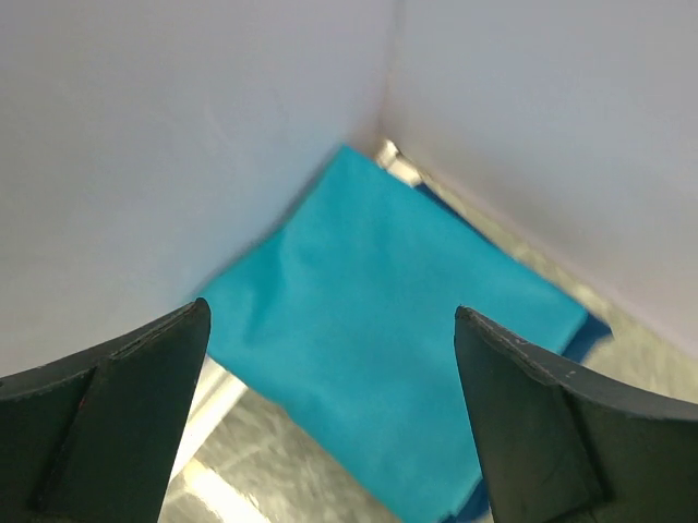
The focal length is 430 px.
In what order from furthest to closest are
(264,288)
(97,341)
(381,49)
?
(264,288) > (381,49) > (97,341)

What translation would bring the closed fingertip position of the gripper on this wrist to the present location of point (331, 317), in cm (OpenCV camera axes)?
(-0.6, 2.1, 16.2)

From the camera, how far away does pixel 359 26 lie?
0.240m

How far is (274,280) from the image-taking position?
0.313 m

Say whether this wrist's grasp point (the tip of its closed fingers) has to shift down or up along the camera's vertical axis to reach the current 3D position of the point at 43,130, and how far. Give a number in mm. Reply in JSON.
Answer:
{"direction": "up", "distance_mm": 58}

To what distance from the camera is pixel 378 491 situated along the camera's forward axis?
0.970ft

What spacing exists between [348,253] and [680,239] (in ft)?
0.703

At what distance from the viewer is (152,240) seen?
20.7 centimetres

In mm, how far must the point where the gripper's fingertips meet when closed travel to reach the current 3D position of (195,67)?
106

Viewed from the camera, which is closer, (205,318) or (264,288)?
(205,318)

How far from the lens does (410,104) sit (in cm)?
33.1

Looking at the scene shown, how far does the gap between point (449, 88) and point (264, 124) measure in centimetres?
13.9

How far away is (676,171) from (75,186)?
280 mm

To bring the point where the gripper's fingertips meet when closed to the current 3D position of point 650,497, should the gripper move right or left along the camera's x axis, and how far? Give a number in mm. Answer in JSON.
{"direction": "right", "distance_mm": 47}

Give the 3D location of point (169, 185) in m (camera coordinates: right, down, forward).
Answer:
(-0.080, -0.036, 0.192)

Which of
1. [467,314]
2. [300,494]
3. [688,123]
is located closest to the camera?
[467,314]

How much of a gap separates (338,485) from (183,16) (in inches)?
12.87

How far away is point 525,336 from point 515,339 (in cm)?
22.9

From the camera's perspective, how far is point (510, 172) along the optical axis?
1.040 ft

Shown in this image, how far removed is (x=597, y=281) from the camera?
35.2 centimetres

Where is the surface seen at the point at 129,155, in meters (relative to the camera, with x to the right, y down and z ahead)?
(-0.083, -0.042, 0.162)

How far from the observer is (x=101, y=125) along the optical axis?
0.470 ft

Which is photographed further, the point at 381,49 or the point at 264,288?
the point at 264,288

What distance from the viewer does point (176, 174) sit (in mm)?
191

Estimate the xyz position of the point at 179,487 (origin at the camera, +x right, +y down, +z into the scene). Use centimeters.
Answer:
(-13.5, 17.9, 33.8)

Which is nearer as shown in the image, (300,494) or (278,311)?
(278,311)

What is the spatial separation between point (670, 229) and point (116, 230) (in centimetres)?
30.4
